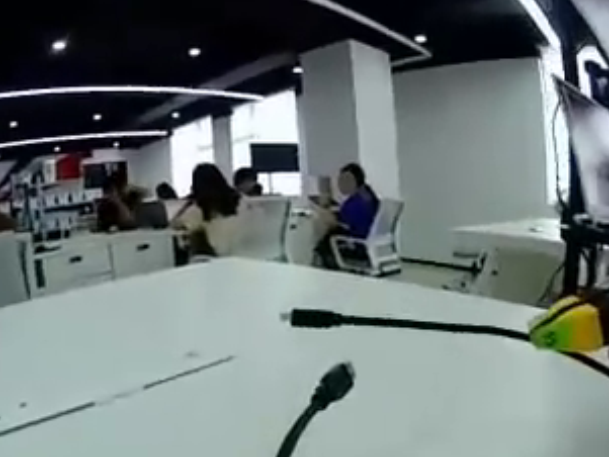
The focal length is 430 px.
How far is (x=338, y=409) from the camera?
1.099 feet

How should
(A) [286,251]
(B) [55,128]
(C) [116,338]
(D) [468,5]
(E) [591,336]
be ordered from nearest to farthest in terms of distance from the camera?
(E) [591,336] < (C) [116,338] < (A) [286,251] < (D) [468,5] < (B) [55,128]

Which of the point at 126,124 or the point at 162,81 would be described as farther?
the point at 126,124

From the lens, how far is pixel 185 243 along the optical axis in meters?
2.582

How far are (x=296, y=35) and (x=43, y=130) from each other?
417.5 cm

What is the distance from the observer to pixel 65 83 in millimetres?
4654

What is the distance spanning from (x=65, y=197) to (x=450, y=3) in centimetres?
506.4

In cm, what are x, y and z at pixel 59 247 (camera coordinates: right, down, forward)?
(-133.7, 5.1, 208.3)

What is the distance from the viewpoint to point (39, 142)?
18.961 feet

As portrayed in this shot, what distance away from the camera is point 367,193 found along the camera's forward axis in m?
3.357

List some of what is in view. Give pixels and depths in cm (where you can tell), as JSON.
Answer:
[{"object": "thin pale strip", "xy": [85, 405], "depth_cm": 33.6}, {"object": "plug", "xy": [336, 377]}]

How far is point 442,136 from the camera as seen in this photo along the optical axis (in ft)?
16.618

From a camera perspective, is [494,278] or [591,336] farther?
[494,278]

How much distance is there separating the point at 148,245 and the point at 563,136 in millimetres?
3884

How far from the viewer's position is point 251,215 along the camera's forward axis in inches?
97.69

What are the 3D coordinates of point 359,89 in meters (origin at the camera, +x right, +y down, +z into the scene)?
(0.601, -1.501, 4.400)

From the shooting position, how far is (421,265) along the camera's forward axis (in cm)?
510.2

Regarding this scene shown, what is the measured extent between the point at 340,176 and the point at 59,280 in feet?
7.438
